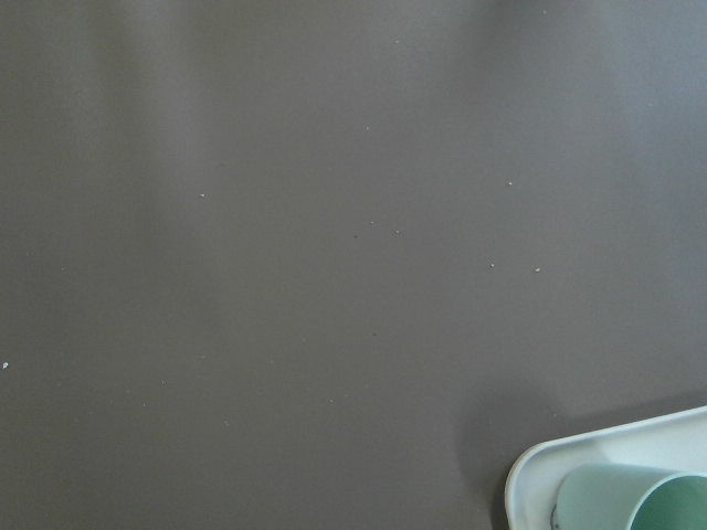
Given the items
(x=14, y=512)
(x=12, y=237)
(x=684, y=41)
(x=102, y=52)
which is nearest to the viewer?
(x=14, y=512)

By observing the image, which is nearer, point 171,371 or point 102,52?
point 171,371

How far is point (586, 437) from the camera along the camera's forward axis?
322mm

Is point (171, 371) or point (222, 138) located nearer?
point (171, 371)

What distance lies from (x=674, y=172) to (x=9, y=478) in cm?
47.5

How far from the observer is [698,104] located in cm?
38.8

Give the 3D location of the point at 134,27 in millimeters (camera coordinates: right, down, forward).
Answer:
(-146, -160, 340)

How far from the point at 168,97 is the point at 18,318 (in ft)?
0.537

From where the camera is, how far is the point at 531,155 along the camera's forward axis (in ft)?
1.188

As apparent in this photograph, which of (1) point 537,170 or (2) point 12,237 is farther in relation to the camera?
(1) point 537,170

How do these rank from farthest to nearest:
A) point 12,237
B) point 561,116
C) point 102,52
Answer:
point 561,116, point 102,52, point 12,237

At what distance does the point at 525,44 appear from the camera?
1.237 ft

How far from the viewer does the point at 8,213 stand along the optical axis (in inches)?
12.19

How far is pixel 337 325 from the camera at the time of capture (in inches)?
12.74

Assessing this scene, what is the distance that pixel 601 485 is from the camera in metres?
0.283

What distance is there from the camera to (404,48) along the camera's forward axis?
36.4cm

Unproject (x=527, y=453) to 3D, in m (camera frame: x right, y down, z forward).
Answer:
(0.106, 0.113, 0.313)

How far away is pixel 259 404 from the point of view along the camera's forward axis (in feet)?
1.015

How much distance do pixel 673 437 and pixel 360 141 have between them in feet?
0.937

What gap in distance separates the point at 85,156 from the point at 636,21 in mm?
411

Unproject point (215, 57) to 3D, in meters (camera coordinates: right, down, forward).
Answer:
(-0.092, -0.141, 0.344)

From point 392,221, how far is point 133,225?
16.4 centimetres

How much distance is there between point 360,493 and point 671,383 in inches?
8.71
